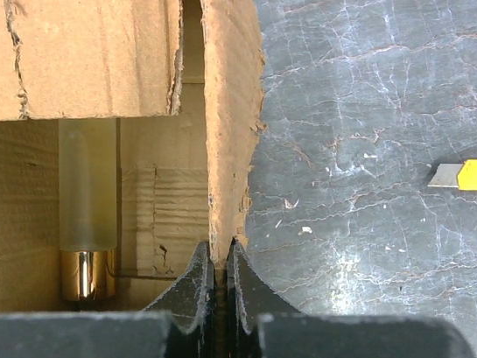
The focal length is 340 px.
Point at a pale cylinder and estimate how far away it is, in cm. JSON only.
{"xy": [86, 140], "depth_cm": 27.7}
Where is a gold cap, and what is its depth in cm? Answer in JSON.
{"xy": [86, 270], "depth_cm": 27.7}
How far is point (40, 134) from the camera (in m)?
0.252
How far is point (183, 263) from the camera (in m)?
0.286
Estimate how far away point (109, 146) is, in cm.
27.9
